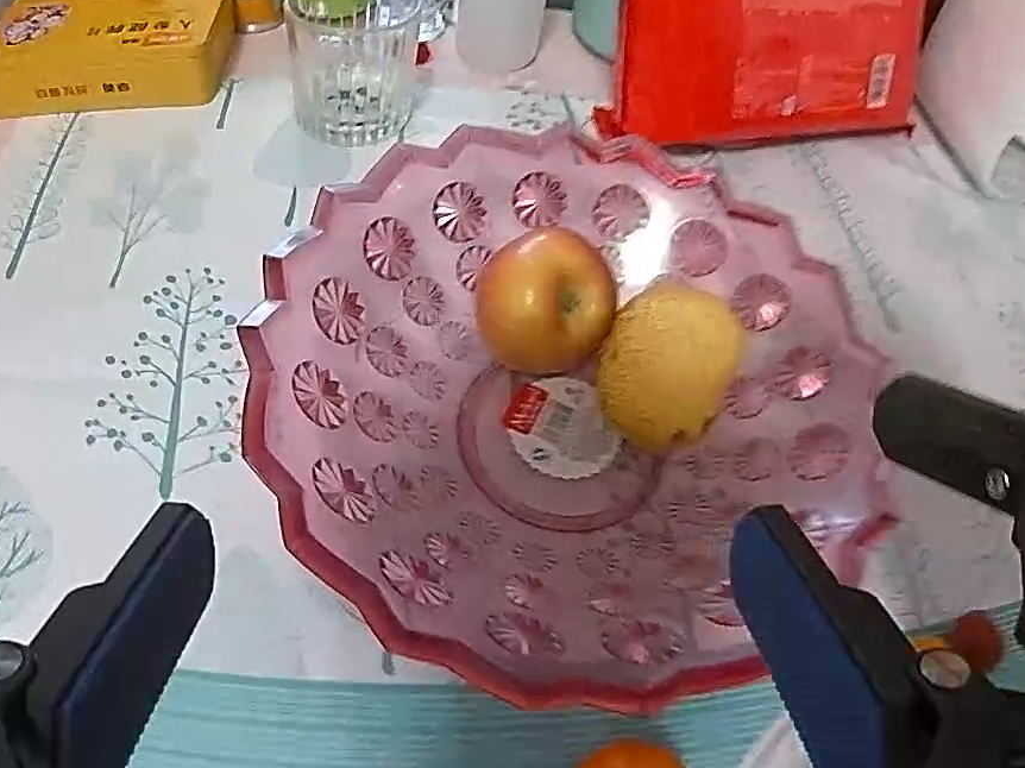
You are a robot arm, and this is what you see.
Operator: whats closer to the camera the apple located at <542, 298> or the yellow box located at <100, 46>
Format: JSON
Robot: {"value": "apple"}
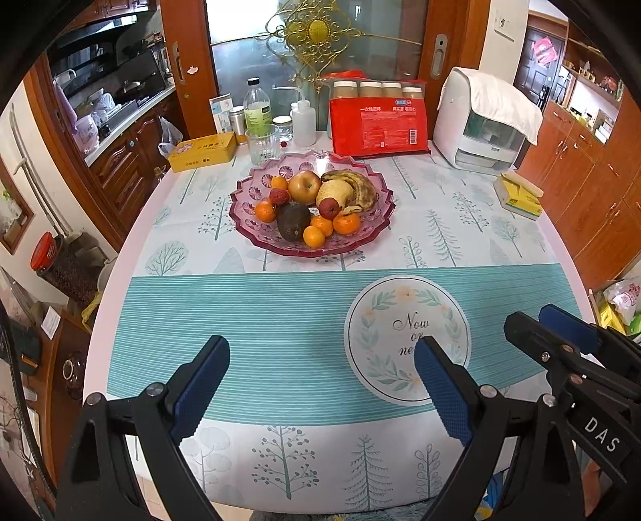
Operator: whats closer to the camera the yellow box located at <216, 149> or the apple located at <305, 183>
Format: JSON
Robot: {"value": "apple"}
